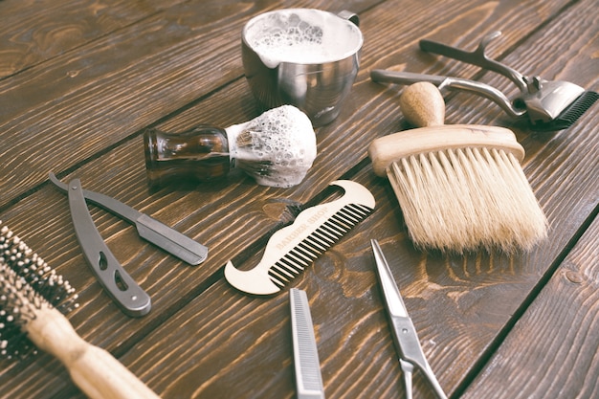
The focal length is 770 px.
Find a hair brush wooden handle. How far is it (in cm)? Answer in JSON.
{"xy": [435, 132], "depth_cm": 49.1}
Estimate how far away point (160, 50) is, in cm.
60.5
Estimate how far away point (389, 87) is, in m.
0.59
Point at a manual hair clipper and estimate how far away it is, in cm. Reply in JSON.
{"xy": [531, 89], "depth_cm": 55.6}
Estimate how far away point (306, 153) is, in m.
0.47
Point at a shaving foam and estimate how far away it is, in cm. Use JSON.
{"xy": [301, 36], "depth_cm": 53.4}
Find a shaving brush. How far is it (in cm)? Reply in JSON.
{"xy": [235, 147], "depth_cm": 47.6}
